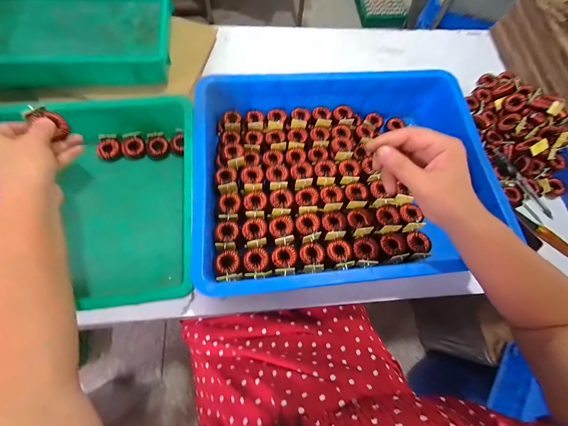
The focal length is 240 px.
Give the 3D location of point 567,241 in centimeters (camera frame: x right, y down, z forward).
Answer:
(48.0, 4.8, 40.8)

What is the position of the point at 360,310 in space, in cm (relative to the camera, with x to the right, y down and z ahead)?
(15.9, 20.2, 49.9)

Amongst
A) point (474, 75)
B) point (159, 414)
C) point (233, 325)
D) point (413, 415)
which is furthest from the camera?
point (159, 414)

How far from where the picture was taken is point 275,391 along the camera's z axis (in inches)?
13.64

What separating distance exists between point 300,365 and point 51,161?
42.0cm

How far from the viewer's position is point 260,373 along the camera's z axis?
38.9 centimetres

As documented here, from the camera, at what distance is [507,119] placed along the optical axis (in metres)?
0.446

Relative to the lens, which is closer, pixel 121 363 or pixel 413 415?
pixel 413 415

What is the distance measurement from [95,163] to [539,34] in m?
0.850

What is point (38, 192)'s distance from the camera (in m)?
0.238

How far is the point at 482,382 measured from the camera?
68.1 cm

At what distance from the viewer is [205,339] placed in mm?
450

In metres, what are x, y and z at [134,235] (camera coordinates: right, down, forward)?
(-0.228, 0.035, 0.369)

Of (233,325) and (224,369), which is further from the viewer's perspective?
(233,325)

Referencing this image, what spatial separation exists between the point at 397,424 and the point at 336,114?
17.01 inches

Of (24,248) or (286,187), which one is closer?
(24,248)

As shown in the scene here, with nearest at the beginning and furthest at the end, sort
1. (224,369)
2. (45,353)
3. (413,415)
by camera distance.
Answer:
(45,353) < (413,415) < (224,369)

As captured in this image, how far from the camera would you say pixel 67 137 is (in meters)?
0.316

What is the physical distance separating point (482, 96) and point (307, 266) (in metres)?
0.519

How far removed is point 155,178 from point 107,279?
0.168m

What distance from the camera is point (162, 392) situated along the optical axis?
87.7cm

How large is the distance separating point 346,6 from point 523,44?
1141 mm

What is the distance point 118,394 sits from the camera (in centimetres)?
85.9
